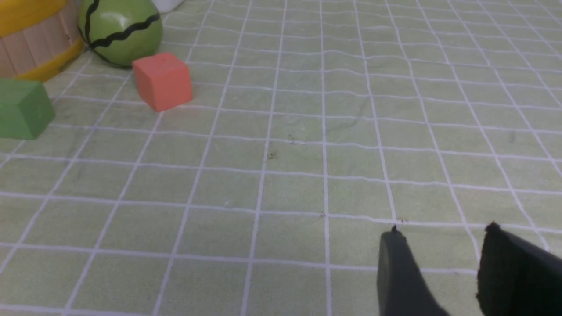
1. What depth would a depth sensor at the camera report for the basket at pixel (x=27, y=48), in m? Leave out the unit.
0.342
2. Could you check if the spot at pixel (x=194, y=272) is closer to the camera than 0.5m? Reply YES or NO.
YES
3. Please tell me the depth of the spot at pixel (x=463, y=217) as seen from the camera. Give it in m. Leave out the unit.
0.272
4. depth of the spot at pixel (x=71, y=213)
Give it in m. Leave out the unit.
0.264
